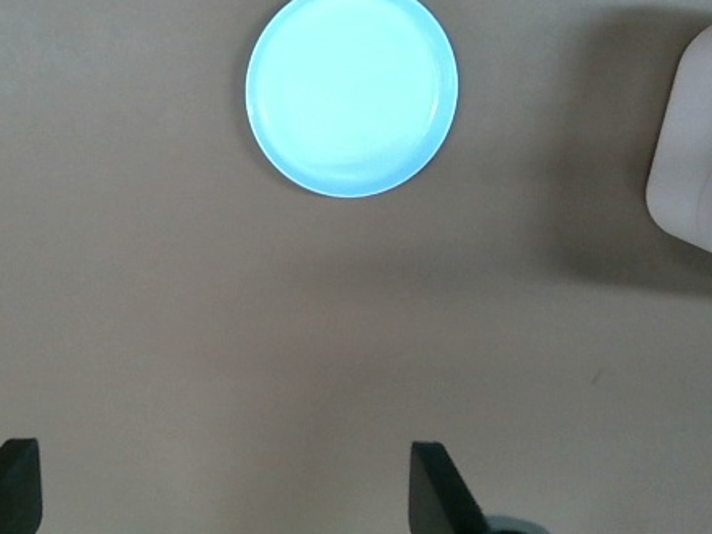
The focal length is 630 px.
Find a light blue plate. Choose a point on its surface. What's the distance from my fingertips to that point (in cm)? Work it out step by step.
Where the fingertips would meet: at (224, 477), depth ≈ 16.4 cm
Light blue plate: at (350, 86), depth ≈ 56.2 cm
Forward = object depth - fingertip depth = 56.2 - 16.4 = 39.8 cm
Right of the fingertips ≈ 8.7 cm
Down from the fingertips ≈ -20.0 cm
Distance = √(forward² + right² + down²) = √(39.8² + 8.7² + (-20.0)²) = 45.4 cm
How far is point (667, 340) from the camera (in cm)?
62.4
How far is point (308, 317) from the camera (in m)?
0.61
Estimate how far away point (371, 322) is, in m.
0.62
